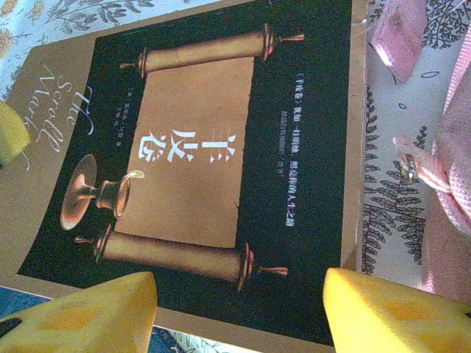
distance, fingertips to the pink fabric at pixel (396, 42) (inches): 4.3
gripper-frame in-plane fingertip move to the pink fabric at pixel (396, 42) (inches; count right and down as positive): 2.4, -2.8
